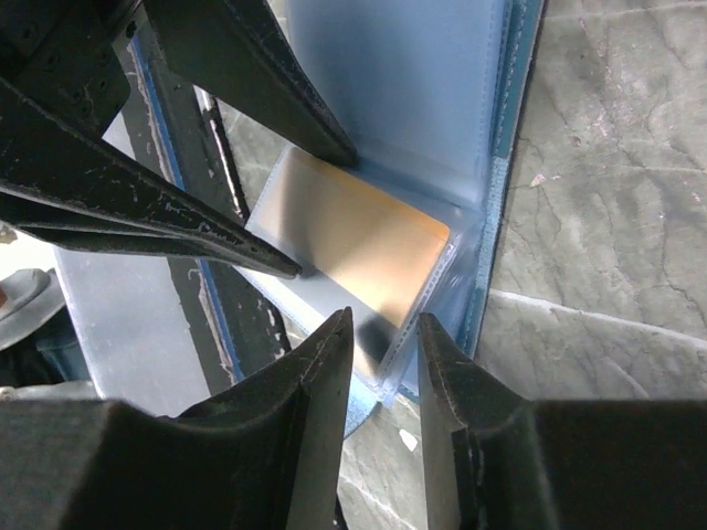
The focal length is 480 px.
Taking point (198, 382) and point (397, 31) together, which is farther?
point (198, 382)

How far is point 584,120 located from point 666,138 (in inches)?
0.80

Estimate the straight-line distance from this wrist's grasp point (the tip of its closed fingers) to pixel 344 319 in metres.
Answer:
0.017

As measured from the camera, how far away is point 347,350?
0.130m

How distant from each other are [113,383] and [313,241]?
1.685ft

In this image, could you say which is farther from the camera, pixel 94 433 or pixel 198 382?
pixel 198 382

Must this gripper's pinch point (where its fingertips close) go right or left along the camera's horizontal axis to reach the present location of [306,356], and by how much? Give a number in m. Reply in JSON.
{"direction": "left", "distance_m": 0.019}

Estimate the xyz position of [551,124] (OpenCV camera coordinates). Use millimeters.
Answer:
(54, -38, 124)

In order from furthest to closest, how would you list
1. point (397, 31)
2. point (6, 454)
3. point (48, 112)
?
point (397, 31) → point (48, 112) → point (6, 454)

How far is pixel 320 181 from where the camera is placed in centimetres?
18.2

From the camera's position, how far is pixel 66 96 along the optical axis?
0.143 m

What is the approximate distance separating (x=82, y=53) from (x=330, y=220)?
0.287 ft

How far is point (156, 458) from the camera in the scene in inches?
1.58

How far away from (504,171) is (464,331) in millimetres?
57

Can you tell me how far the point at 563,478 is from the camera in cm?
2.9

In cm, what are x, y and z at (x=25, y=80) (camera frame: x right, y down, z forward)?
(-7.9, -4.5, 12.4)

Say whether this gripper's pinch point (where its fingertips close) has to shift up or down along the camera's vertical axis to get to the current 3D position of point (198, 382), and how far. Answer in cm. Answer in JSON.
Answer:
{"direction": "down", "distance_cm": 7.0}

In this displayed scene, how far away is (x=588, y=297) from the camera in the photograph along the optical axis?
128 millimetres

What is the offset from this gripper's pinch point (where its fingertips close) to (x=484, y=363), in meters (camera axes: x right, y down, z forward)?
(0.036, 0.016, 0.013)

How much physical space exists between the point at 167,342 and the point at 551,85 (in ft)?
1.188

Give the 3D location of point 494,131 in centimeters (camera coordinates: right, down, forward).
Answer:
(4.1, -3.9, 13.6)

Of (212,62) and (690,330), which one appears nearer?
(690,330)

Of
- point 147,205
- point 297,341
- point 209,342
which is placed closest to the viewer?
point 147,205

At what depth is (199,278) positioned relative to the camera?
0.316 m

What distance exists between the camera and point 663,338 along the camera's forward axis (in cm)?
11.5

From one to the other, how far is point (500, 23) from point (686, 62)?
47mm

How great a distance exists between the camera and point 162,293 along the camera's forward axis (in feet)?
1.240
